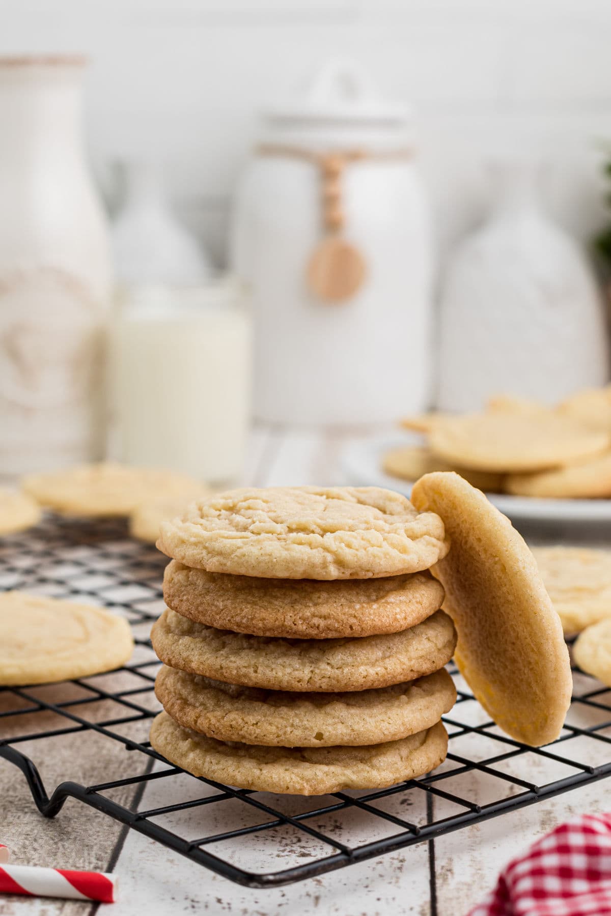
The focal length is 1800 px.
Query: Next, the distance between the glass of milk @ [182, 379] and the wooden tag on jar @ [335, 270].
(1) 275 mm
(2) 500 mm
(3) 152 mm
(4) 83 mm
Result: 3
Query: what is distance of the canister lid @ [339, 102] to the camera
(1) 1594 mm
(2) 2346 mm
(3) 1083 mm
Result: 3
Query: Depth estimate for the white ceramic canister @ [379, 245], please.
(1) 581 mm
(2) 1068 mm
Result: 2
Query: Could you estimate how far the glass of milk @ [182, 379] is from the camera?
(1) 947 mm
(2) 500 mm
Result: 1
